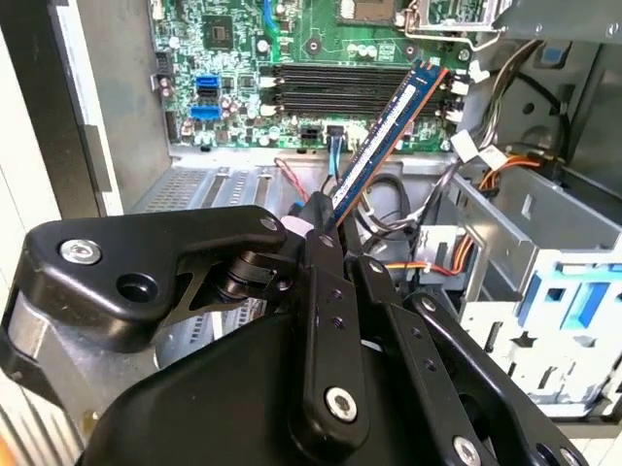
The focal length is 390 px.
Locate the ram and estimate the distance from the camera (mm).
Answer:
(390, 126), 136 mm

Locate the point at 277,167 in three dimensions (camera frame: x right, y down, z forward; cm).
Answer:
(-2.9, -5.8, 34.5)

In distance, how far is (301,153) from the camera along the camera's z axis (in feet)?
1.117

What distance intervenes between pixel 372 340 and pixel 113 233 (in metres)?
0.066

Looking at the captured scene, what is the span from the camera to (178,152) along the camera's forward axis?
13.14 inches

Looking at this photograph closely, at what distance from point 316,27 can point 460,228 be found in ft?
0.648

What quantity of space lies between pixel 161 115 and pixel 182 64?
0.043 metres

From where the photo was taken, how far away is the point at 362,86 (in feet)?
0.997

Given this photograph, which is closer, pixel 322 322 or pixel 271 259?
pixel 322 322

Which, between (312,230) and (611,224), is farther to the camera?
(611,224)

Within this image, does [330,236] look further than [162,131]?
No

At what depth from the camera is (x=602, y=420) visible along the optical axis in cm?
29.1

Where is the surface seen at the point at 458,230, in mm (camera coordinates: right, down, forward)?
(127, -1, 328)

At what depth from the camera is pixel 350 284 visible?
0.099 metres

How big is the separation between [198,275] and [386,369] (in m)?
0.049

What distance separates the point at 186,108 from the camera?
0.309m

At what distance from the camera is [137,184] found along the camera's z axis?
0.267 meters

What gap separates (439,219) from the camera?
36.2 cm
